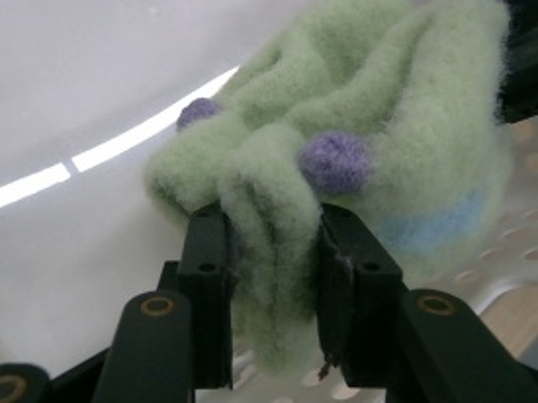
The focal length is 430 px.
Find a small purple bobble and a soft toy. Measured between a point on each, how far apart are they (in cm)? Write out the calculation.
Small purple bobble: pixel (335, 155), depth ≈ 8.8 cm
Soft toy: pixel (347, 124), depth ≈ 9.1 cm
Offset in the image plane ≈ 0.8 cm
Depth offset = 9.1 - 8.8 = 0.3 cm
Total distance = sqrt(offset in the image plane^2 + depth offset^2) = sqrt(0.8^2 + 0.3^2) = 0.9 cm
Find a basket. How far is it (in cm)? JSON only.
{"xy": [10, 81], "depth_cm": 13.6}
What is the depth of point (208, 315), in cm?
7.3
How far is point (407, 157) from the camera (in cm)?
7.8
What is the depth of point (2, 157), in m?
0.13
